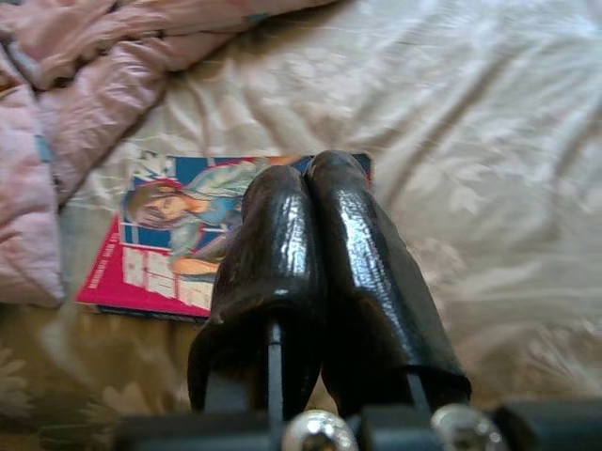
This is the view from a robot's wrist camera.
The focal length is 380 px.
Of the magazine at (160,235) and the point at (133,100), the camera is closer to the magazine at (160,235).
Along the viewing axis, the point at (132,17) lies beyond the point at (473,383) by 6.2 in.
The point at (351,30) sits 19.5 in from the camera.
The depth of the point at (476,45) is 17.8 in.
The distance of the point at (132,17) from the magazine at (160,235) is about 10.4 in.
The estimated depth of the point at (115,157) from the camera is 14.8 in.
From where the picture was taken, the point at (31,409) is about 11.5 in away.
